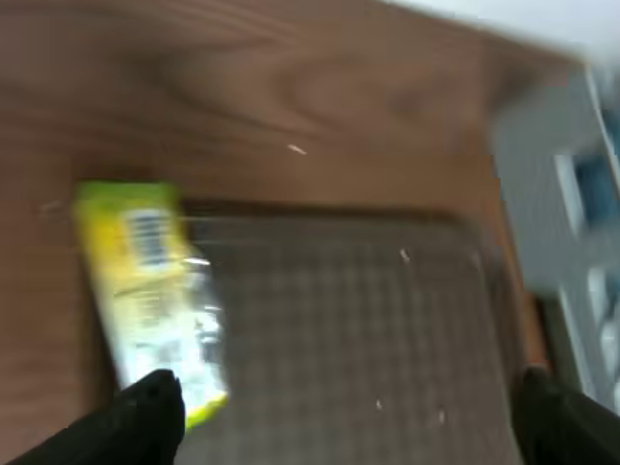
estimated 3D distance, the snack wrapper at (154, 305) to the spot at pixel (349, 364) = 0.13 metres
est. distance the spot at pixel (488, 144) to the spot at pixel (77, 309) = 0.35 metres
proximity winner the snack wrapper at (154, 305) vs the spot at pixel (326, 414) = the snack wrapper at (154, 305)
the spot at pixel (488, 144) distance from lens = 0.42 metres
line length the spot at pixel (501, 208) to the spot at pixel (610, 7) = 0.27 metres
